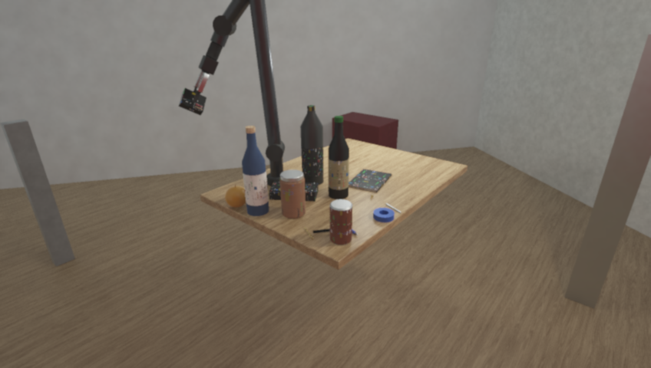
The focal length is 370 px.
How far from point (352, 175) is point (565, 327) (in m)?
1.516

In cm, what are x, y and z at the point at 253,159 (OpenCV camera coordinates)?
(-22.9, -7.7, 117.9)

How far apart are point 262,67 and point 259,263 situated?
5.322ft

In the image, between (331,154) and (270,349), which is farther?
(270,349)

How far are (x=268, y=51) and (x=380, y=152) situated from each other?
0.793 m

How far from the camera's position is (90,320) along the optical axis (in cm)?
210.4

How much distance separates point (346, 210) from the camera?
40.91 inches

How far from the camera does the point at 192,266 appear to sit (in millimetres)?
2556

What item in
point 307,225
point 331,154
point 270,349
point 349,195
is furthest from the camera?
point 270,349

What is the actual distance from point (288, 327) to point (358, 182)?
1029 mm

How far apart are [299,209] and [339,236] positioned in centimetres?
20.9

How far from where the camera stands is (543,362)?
71.50 inches

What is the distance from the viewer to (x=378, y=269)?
2503mm

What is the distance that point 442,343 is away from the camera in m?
1.930

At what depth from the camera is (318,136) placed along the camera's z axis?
1.408 meters

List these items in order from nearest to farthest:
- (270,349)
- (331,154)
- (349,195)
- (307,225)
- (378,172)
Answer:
(307,225) → (331,154) → (349,195) → (378,172) → (270,349)

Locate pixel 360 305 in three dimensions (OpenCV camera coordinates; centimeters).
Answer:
(20.7, 72.2, 218.9)

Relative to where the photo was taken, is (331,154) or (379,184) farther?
(379,184)

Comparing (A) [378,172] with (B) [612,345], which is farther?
(B) [612,345]

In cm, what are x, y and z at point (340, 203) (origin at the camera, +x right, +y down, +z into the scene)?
(4.3, 5.7, 106.7)

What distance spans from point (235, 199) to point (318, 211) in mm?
289

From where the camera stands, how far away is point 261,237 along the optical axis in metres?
2.891

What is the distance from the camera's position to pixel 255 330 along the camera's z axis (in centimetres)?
201.9
